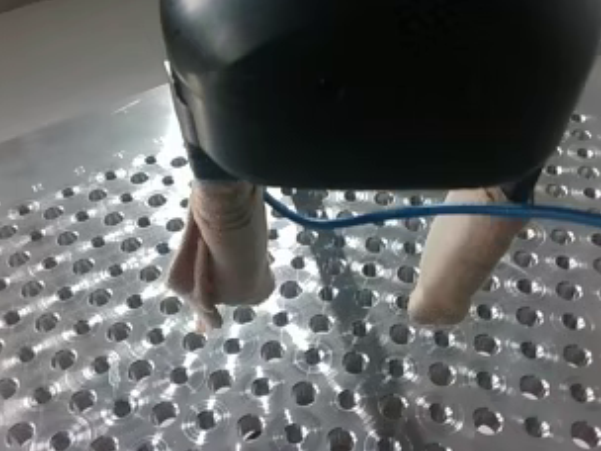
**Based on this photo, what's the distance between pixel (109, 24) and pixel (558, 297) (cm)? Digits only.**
208.6

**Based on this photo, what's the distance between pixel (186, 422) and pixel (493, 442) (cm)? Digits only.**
9.3

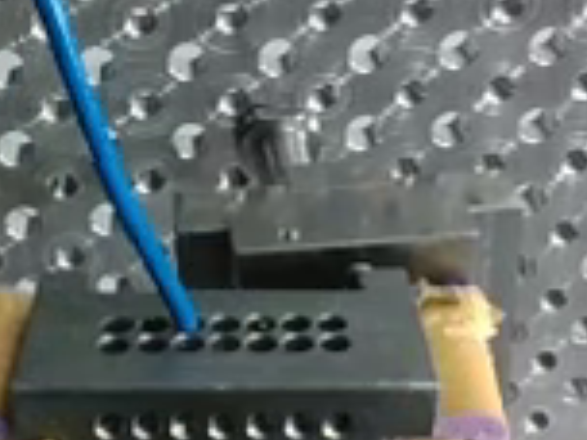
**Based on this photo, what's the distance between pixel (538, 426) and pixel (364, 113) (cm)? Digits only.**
11.0

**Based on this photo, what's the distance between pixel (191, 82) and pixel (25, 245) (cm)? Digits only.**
5.8

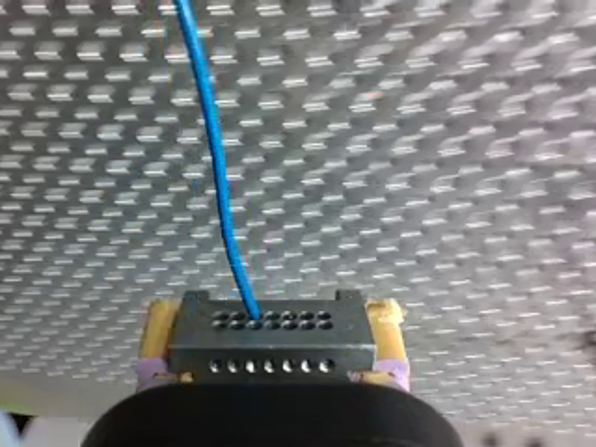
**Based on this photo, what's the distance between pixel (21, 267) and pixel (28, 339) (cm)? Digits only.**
7.6

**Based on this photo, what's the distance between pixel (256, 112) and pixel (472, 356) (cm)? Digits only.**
19.9

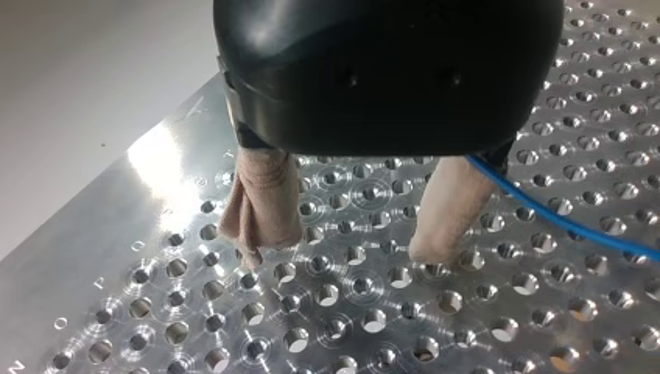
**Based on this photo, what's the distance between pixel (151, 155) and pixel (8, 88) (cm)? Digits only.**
12.8

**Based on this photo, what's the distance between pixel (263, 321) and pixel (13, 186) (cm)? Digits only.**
15.4

